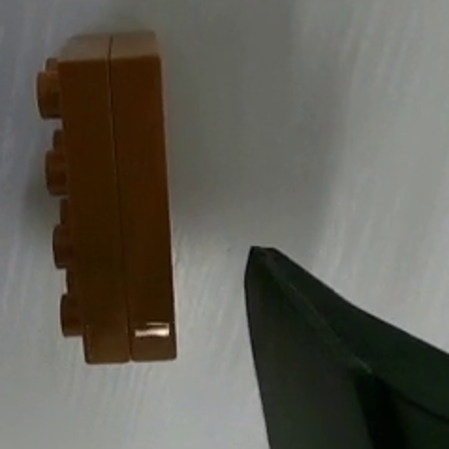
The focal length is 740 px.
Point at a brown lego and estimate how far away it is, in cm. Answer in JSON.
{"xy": [102, 87], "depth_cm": 13.3}
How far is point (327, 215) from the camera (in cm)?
17.2
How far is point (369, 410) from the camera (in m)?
0.078
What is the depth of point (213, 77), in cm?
16.2
